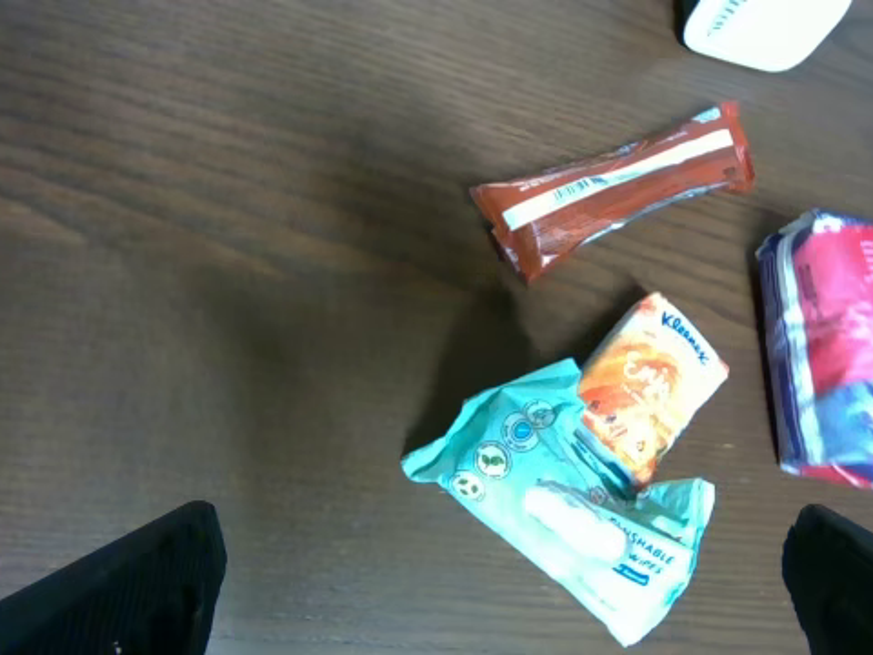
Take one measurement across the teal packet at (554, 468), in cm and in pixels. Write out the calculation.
Real span ≈ 10.6 cm
Edges: (467, 400), (690, 576)
Span in pixels = √((690 − 467)² + (576 − 400)²) = 284 px
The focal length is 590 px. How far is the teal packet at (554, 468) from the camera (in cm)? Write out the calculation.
Depth = focal length × real span ÷ span in pixels = 590 × 10.6 ÷ 284 = 22.0 cm
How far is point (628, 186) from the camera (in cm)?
28.2
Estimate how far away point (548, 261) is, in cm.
26.8
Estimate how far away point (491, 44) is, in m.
0.312
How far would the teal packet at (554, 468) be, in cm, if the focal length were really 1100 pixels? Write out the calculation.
Depth = focal length × real span ÷ span in pixels = 1100 × 10.6 ÷ 284 = 41.1 cm
